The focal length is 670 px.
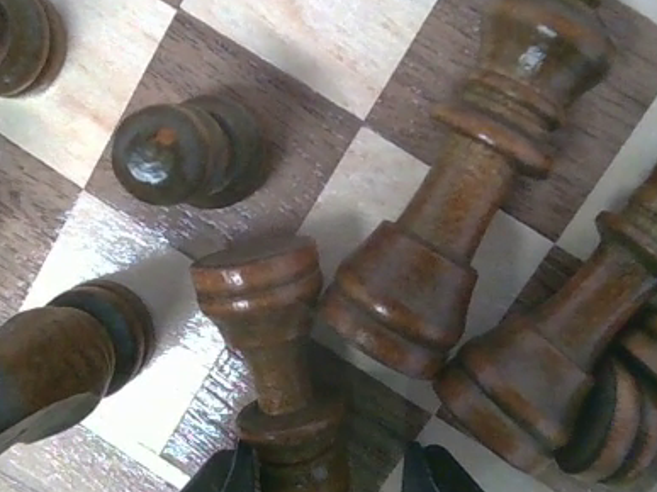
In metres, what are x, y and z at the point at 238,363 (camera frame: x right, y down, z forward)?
(-0.013, 0.018, 0.099)

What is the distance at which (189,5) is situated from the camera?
0.092 m

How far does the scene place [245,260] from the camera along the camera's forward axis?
81 millimetres

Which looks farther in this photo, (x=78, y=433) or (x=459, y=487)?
(x=78, y=433)

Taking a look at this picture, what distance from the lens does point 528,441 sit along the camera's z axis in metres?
0.079

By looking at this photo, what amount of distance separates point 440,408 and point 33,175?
6.9 cm

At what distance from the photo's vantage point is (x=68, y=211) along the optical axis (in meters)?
0.099

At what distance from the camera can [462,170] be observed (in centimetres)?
7.9

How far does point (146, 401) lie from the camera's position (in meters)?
0.101

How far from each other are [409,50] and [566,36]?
22mm

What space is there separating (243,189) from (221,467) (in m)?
0.036

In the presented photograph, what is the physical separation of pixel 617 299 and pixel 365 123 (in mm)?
39

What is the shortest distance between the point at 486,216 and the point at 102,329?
2.04 inches

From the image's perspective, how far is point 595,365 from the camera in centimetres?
8.2

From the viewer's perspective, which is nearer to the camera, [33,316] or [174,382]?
[33,316]

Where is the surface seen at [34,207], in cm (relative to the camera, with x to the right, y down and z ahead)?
(-4.5, -0.6, 9.9)

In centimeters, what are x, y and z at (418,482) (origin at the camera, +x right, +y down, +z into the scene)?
(1.1, 2.9, 8.2)

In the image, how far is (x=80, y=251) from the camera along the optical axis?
0.099m

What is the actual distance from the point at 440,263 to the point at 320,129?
1.03 inches

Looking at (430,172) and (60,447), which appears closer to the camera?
(430,172)

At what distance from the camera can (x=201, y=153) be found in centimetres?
7.0
